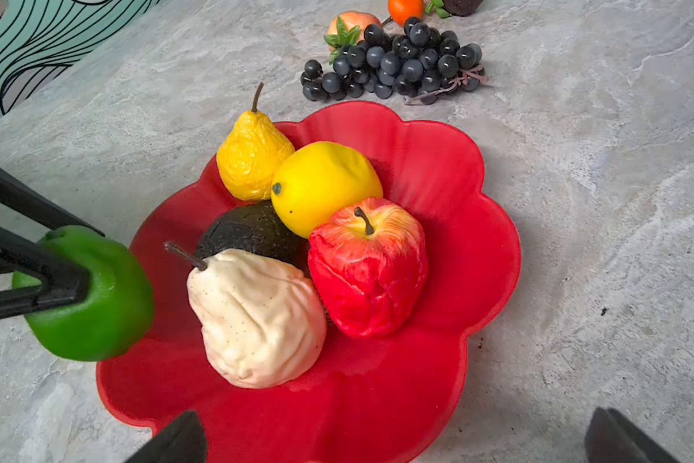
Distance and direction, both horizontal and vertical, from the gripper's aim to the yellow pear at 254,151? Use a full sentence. The offset is 0.094 m to the left and 0.001 m up.
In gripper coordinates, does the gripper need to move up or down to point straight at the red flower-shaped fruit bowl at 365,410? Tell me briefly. Shift down.
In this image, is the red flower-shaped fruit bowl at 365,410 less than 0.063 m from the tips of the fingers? No
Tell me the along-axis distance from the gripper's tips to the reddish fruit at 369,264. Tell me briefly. About 0.104 m, forward only.
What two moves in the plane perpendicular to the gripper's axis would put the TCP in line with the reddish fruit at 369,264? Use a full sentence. Move the gripper 0.010 m to the left and 0.025 m down.
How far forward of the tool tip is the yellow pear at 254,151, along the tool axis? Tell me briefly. Roughly 0.196 m.
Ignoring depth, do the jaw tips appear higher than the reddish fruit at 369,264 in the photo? No.
